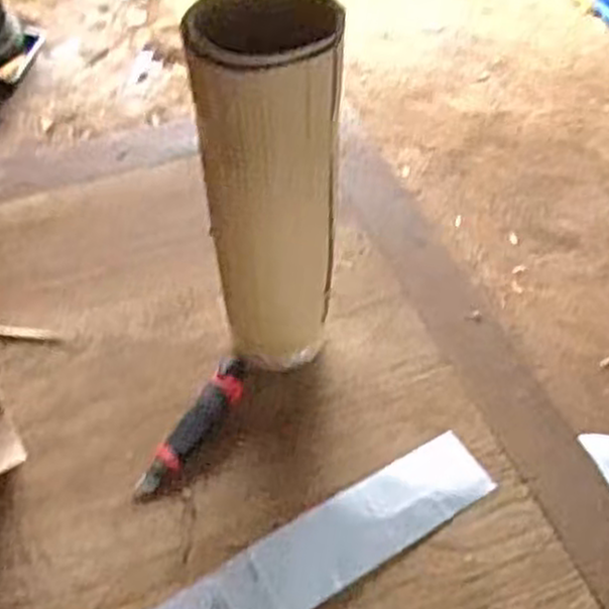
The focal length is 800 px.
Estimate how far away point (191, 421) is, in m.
0.85
